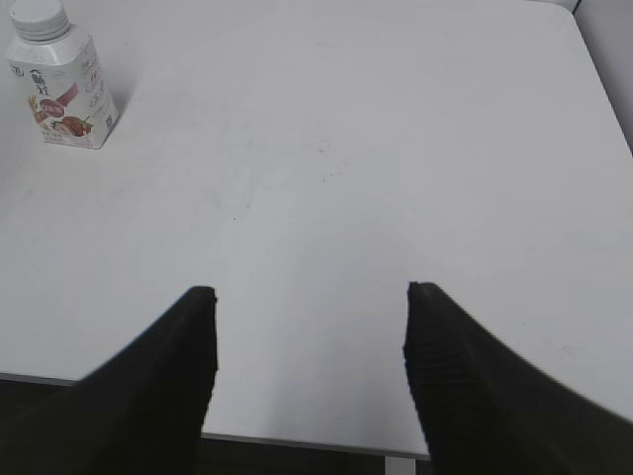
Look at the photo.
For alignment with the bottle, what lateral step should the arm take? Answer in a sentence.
The horizontal offset in the image from the tool tip to the bottle is 7.9 in left.
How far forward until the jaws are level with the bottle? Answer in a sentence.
The approach-axis offset between the TCP and the bottle is 12.4 in.
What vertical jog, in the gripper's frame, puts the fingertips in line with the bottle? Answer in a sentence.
Measured in the wrist cam image, the bottle's vertical distance from the end effector's aim line is 0.2 in up.
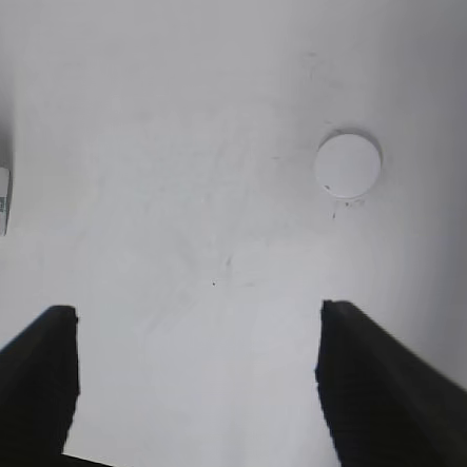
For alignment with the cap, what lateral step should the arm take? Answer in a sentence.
The horizontal offset in the image from the tool tip to the cap is 3.8 in right.
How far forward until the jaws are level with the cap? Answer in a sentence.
The approach-axis offset between the TCP and the cap is 8.0 in.
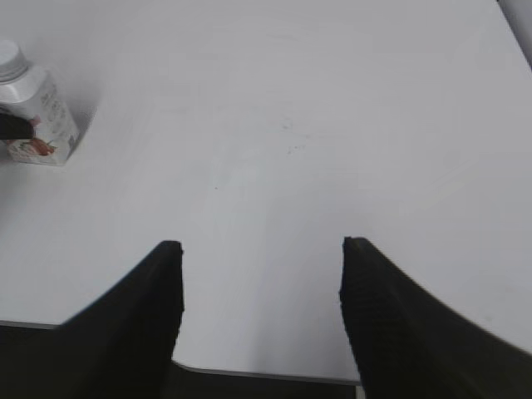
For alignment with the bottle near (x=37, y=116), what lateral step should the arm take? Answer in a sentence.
The horizontal offset in the image from the tool tip to the bottle near (x=37, y=116) is 8.3 in left.
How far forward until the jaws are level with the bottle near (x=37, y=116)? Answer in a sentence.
The approach-axis offset between the TCP and the bottle near (x=37, y=116) is 11.5 in.
